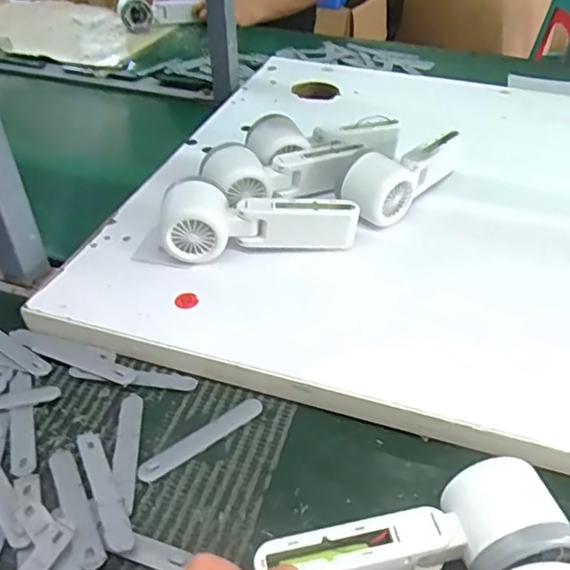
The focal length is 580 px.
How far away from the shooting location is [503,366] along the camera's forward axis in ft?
1.664

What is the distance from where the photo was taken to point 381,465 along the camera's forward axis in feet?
1.274

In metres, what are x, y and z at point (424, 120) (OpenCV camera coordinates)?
(0.174, -0.205, 0.728)

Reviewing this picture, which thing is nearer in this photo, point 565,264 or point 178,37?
point 565,264

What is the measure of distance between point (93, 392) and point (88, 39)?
0.895m

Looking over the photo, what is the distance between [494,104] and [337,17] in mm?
1696

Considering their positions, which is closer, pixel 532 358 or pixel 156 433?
pixel 156 433

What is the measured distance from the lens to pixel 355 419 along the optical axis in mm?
415

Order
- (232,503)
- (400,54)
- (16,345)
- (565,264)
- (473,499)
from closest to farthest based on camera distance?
1. (473,499)
2. (232,503)
3. (16,345)
4. (565,264)
5. (400,54)

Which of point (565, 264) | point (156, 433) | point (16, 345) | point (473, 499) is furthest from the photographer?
point (565, 264)

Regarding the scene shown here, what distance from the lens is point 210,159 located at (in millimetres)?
545

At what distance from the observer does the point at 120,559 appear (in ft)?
1.102

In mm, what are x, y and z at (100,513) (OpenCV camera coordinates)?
(-111, 137, 349)

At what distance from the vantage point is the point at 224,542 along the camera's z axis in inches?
13.61

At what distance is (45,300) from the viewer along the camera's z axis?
477 mm

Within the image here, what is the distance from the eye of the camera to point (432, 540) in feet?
0.996

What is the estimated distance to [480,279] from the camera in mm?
526

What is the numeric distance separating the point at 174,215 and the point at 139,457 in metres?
0.205

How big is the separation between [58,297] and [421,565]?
1.102 ft

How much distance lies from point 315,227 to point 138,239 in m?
0.167

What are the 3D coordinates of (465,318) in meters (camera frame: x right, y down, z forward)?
(0.160, 0.029, 0.518)

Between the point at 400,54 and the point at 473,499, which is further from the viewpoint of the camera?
the point at 400,54

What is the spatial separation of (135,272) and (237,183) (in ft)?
0.395
